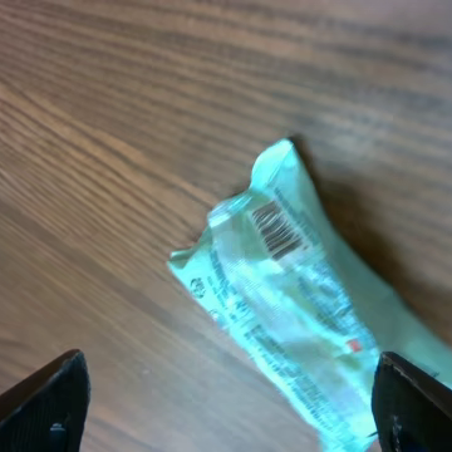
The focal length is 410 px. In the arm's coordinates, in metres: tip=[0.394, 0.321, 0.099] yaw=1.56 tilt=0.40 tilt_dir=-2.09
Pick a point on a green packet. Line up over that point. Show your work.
Green packet: pixel (305, 308)
Where the gripper would land: (289, 277)
Gap right in the image ≈ 0.007 m
Gap up in the image ≈ -0.013 m
Image right, in the arm's axes = (cos(yaw), sin(yaw)) = (cos(1.56), sin(1.56)) = (0.011, 1.000)
Image up, in the arm's axes = (-sin(yaw), cos(yaw)) = (-1.000, 0.011)
Move = gap right · image right + gap up · image up = 0.007 · (0.011, 1.000) + (-0.013) · (-1.000, 0.011) = (0.013, 0.007) m
Goal = tip + move = (0.394, 0.321) + (0.013, 0.007) = (0.407, 0.328) m
Distance to move = √(0.013² + 0.007²) = 0.015 m
Already lined up (within 0.02 m)? 0.015 < 0.02, so yes
